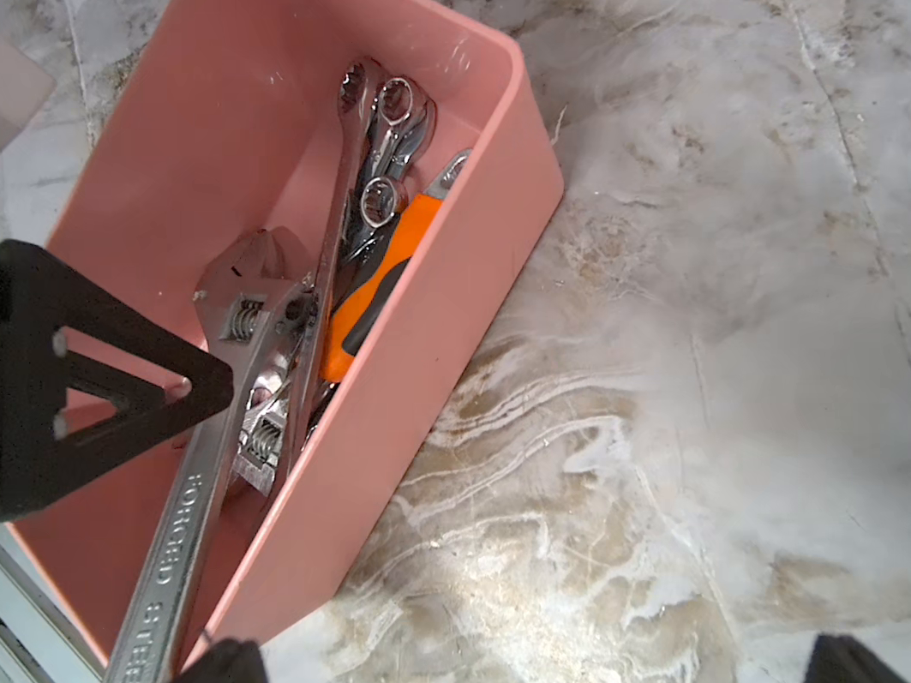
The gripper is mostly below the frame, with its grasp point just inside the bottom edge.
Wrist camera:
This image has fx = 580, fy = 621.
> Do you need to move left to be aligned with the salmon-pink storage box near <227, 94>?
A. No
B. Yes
B
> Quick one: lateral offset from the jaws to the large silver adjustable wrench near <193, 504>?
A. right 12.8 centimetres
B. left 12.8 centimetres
B
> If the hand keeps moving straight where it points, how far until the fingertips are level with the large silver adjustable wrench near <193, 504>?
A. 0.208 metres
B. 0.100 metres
B
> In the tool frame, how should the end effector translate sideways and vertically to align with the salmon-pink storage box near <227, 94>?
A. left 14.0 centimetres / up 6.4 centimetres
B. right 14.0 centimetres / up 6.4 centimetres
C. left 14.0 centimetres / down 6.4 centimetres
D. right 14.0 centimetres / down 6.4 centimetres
A
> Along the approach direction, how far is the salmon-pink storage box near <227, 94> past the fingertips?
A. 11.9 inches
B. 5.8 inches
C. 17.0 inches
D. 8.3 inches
D
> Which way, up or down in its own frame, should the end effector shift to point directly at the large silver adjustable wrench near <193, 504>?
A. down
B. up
A
